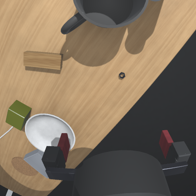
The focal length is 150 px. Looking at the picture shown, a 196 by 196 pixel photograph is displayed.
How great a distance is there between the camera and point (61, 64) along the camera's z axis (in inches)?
9.95

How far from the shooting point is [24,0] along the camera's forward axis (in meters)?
0.204

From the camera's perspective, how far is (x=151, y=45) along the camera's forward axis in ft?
0.781

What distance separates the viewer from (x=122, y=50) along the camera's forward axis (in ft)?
0.803

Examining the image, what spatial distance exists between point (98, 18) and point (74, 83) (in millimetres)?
121

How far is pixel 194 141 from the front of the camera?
1.500 meters

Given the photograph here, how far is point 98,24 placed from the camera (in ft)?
0.507

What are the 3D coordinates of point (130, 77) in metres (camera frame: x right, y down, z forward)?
(0.058, -0.036, 0.266)

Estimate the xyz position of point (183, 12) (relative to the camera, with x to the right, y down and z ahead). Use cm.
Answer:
(14.6, -15.1, 20.8)

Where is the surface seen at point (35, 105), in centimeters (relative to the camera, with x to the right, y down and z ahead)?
(-12.9, 1.5, 29.4)

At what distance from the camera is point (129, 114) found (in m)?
1.325

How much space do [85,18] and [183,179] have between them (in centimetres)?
257.0

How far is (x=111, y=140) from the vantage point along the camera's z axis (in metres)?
1.465

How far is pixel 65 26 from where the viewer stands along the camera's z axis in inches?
6.57
